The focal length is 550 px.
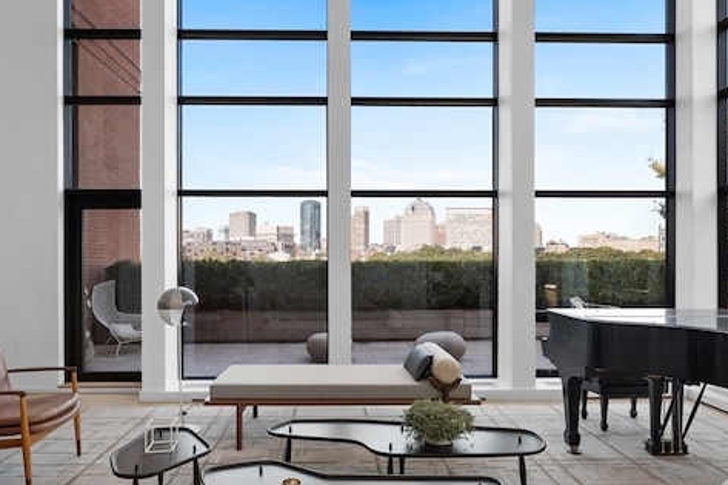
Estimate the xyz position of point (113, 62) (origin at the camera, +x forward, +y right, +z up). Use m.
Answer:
(6.28, -2.87, 2.05)

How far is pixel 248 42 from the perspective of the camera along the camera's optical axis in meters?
6.32

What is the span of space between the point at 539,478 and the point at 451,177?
3.58 metres

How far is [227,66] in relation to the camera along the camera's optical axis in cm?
631

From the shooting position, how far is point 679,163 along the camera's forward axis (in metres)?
6.41

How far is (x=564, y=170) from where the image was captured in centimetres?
648

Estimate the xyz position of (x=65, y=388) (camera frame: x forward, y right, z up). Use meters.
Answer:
(5.95, -3.33, -1.63)

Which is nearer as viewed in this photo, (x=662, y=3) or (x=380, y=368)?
(x=380, y=368)

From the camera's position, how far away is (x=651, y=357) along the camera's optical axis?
3.65m

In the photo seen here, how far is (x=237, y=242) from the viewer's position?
624 centimetres

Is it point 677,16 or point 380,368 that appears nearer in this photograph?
point 380,368

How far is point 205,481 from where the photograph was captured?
102 inches

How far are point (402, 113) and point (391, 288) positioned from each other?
6.62 feet

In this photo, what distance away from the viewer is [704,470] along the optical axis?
3907mm

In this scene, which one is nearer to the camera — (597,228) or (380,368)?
(380,368)

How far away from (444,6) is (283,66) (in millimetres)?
1947

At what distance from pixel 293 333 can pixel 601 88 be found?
4514mm

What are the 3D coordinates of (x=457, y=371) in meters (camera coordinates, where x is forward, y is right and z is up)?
(4.28, 0.72, -1.01)

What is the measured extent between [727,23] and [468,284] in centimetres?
386

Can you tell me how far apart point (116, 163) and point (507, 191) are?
14.5ft

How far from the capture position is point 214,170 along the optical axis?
625 cm
